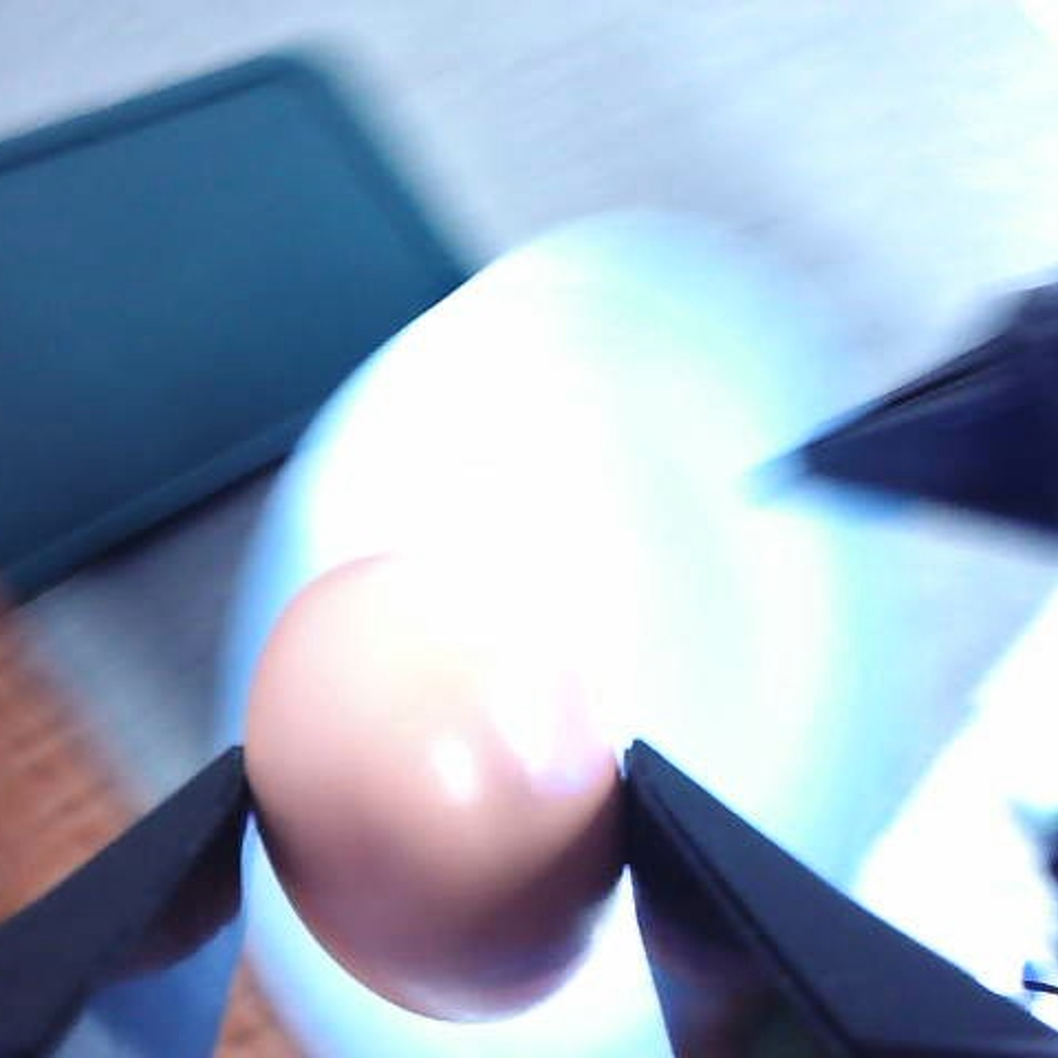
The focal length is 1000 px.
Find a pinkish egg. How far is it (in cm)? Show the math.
Location: (437, 783)
Opposite edges: (344, 565), (523, 1006)
Apparent span = √((523 - 344)² + (1006 - 565)²) = 476 px
Actual span ≈ 5.4 cm
Depth = focal length · actual span / apparent span = 1000 · 5.4 / 476 = 11.3 cm
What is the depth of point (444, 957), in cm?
10.9
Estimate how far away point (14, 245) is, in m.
0.383
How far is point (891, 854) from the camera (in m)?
0.422
